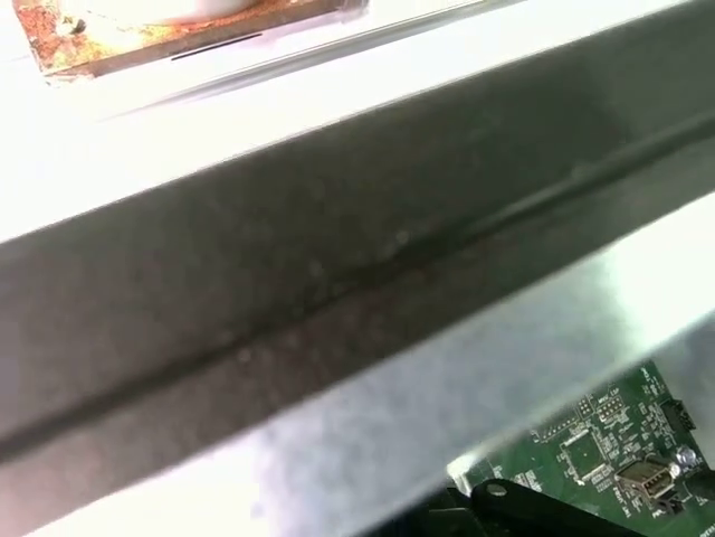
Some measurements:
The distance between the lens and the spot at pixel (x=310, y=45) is 0.215 m.
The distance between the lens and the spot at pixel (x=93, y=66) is 0.187 m.
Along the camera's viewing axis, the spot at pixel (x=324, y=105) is 0.210 m out.
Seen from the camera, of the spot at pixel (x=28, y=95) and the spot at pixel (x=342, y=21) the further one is the spot at pixel (x=342, y=21).
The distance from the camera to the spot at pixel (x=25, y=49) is 0.188 m.
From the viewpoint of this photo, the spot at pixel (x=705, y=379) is 0.212 m away.
